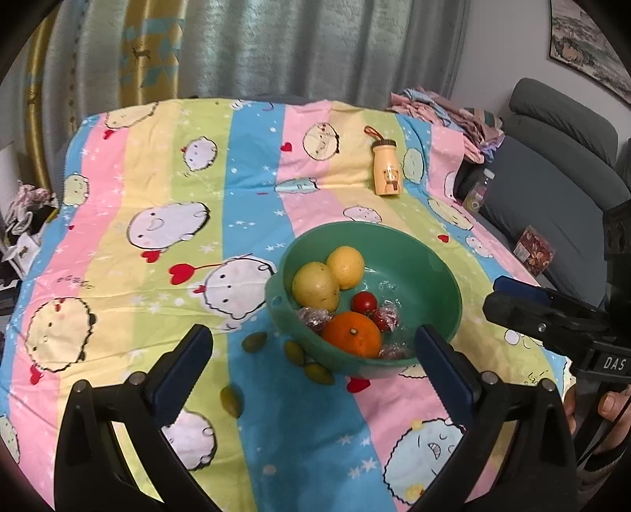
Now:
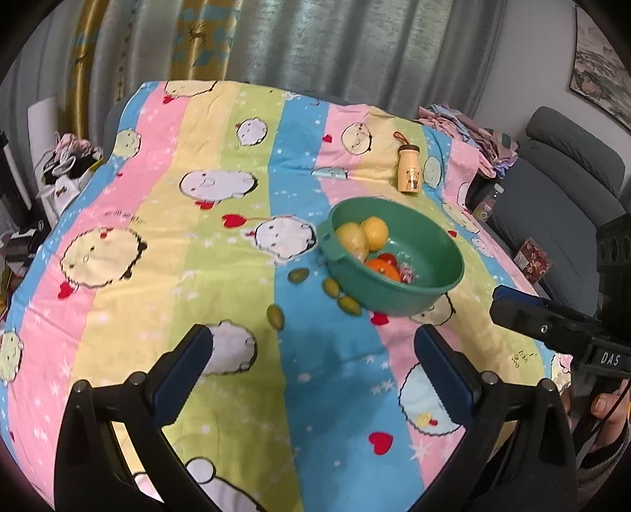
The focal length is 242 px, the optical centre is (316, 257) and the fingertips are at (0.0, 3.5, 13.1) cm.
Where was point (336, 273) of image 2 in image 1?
[299, 336]
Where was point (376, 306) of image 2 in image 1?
[352, 372]
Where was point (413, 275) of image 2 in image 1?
[398, 319]
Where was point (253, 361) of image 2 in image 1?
[213, 454]
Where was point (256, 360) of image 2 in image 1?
[216, 453]
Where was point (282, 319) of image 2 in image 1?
[239, 404]
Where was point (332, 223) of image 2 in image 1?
[284, 276]
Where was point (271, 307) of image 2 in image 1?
[225, 390]
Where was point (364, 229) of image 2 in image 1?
[332, 267]
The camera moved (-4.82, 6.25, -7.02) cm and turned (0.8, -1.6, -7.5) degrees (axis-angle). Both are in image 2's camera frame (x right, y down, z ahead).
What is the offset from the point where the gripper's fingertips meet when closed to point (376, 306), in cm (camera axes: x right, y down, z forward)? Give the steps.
Match in image 1: (352, 372)
Lens distortion: too large to triangulate
Depth ≈ 28.2 cm
Right of the camera ≈ 7.3 cm
Down from the camera ≈ 6.0 cm
Offset = (right, down, depth) - fingertips = (7.3, 6.0, 28.2) - (0.0, 3.5, 13.1) = (7.3, 2.5, 15.1) cm
If I closed now, would that point be between the fingertips? no
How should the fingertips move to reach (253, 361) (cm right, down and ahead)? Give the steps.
Match in image 1: (213, 454)
Lens distortion: too large to triangulate
Depth ≈ 21.9 cm
Right of the camera ≈ -6.3 cm
Down from the camera ≈ 10.4 cm
Offset = (right, down, depth) - fingertips = (-6.3, 10.4, 21.9) - (0.0, 3.5, 13.1) = (-6.3, 6.9, 8.8) cm
If I closed now, would that point be between the fingertips? no
